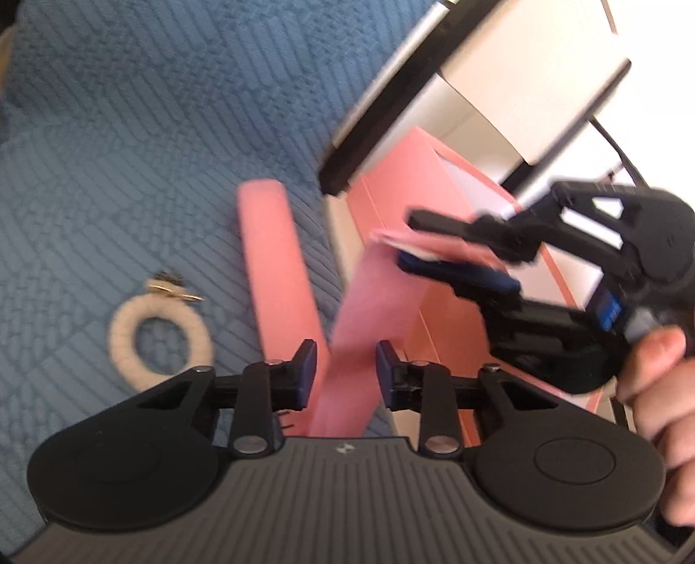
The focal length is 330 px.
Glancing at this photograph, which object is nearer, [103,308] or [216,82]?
[103,308]

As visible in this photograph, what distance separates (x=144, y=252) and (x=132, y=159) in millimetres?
94

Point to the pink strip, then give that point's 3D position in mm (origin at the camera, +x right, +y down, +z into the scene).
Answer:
(278,269), at (-47, -3, 224)

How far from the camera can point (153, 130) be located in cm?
22.9

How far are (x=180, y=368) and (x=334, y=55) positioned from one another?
0.885ft

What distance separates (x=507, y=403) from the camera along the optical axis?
0.071 metres

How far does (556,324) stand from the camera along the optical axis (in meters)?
0.125

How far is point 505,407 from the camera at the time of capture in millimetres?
69

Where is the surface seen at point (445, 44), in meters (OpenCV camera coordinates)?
(0.101, -0.232, 0.260)

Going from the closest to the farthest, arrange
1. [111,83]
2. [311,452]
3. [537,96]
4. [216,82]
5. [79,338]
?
[311,452] → [79,338] → [111,83] → [216,82] → [537,96]

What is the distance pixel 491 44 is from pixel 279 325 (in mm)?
355

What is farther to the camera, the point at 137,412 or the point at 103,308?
the point at 103,308

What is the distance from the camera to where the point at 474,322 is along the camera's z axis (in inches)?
9.60

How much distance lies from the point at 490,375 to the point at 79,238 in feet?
0.771

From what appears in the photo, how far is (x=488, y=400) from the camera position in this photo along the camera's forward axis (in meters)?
0.077

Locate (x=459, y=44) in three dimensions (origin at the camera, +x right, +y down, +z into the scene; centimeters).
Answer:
(11.8, -23.8, 26.3)

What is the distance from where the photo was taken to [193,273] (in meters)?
0.205

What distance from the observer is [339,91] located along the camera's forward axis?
0.268m
